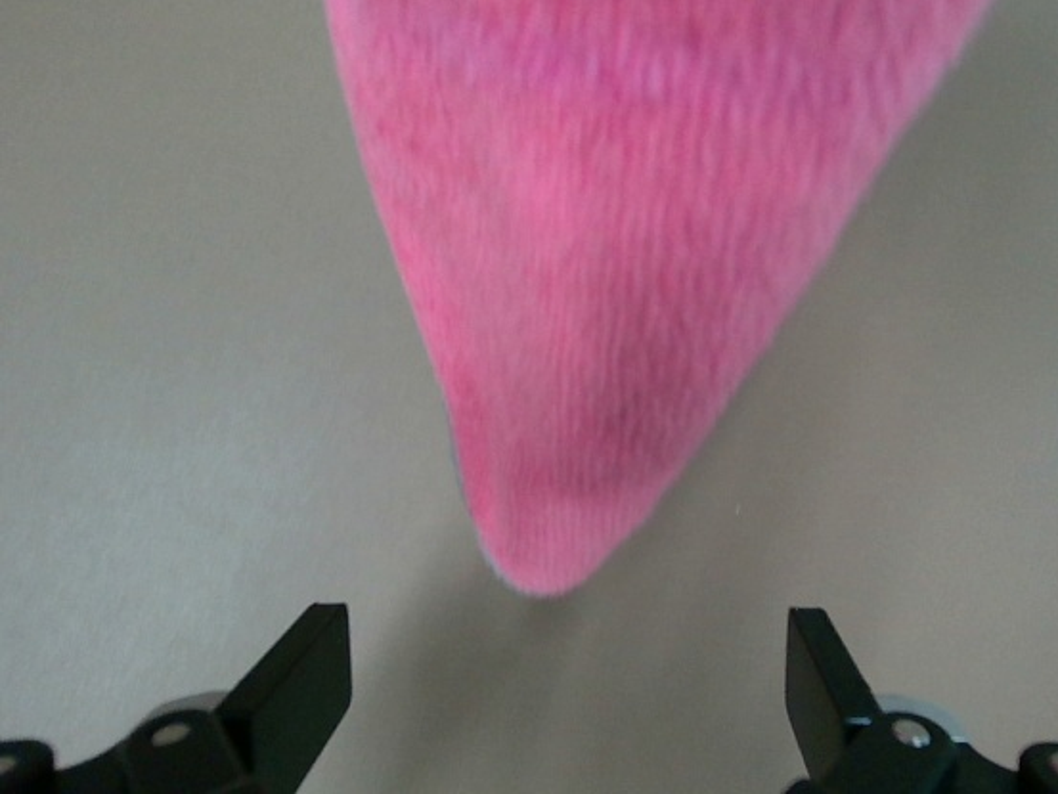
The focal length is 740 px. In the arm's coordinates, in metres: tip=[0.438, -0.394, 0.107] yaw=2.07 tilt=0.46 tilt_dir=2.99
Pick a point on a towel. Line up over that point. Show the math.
Towel: pixel (632, 90)
Going straight down, the gripper lands at: (503, 595)
Error right in the image ≈ 0.004 m
Error up in the image ≈ 0.109 m
Image right, in the arm's axes = (cos(yaw), sin(yaw)) = (cos(2.07), sin(2.07)) = (-0.479, 0.878)
Image up, in the arm's axes = (-sin(yaw), cos(yaw)) = (-0.878, -0.479)
Move = error right × image right + error up × image up = 0.004 × (-0.479, 0.878) + 0.109 × (-0.878, -0.479) = (-0.098, -0.049) m
Goal = tip + move = (0.438, -0.394) + (-0.098, -0.049) = (0.340, -0.443) m
Distance to move = √((-0.098)² + (-0.049)²) = 0.110 m
Lined up before the move (within 0.02 m)? 0.110 ≥ 0.02, so no
